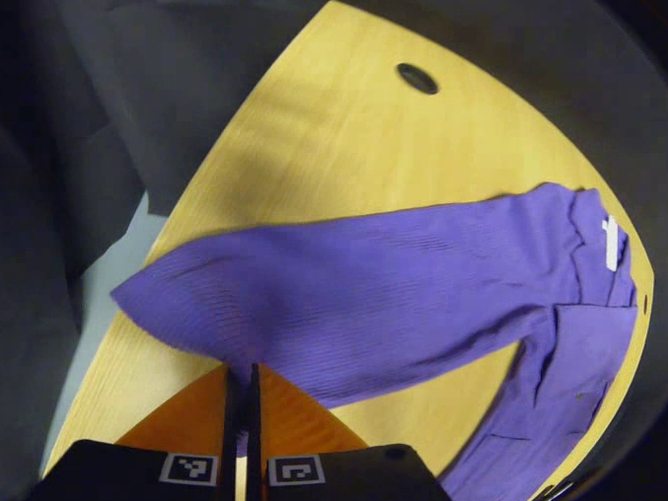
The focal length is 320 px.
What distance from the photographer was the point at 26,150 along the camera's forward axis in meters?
0.305

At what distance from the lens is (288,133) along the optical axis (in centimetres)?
23.1

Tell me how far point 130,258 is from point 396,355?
727 millimetres

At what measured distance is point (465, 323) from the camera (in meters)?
0.244

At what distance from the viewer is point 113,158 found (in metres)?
0.552

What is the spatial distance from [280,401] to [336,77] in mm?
304

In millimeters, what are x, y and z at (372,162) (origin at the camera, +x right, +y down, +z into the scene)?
(35, -81, 253)

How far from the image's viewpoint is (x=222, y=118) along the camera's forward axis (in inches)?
21.73

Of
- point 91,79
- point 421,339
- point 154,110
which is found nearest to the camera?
point 421,339

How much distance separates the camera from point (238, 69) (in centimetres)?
46.2

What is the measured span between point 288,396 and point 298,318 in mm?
86

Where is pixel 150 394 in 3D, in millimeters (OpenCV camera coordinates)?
(-102, 101, 146)

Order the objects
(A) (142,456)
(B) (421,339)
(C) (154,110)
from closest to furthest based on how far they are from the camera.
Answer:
1. (A) (142,456)
2. (B) (421,339)
3. (C) (154,110)

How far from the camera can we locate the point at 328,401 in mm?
184

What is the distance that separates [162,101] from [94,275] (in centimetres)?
51.8

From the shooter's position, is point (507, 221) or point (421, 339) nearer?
point (421, 339)

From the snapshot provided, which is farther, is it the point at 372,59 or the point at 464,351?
the point at 372,59

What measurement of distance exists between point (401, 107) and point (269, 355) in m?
0.280

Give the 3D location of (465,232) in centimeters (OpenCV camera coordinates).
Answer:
(11.9, -1.7, 26.5)

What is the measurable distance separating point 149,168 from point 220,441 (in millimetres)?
725

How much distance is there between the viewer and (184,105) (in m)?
0.489

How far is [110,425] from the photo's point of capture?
0.129 m

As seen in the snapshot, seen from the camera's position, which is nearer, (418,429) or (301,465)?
(301,465)
